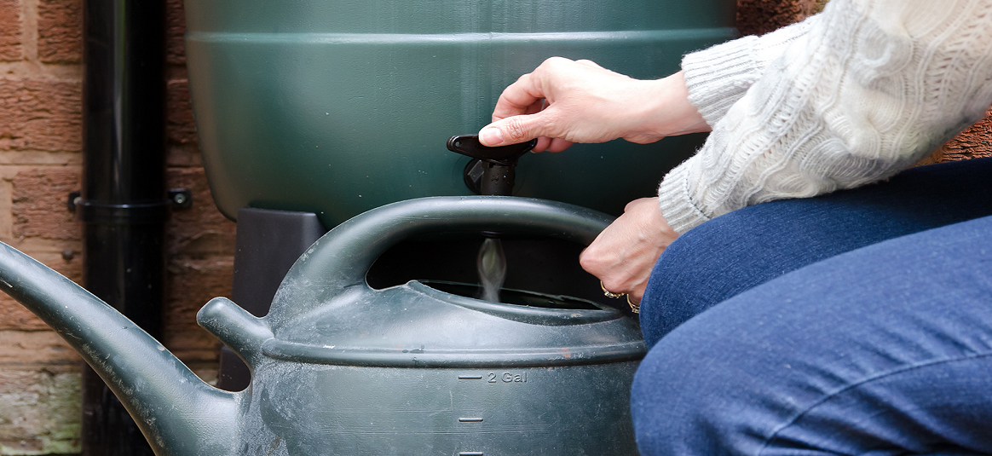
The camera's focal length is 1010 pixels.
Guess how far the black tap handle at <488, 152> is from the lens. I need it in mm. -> About 825mm.
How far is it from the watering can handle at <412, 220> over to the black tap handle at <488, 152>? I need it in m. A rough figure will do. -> About 0.09m.
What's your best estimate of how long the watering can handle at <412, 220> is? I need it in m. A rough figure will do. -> About 0.26m.
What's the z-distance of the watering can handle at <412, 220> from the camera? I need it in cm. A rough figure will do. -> About 79cm.
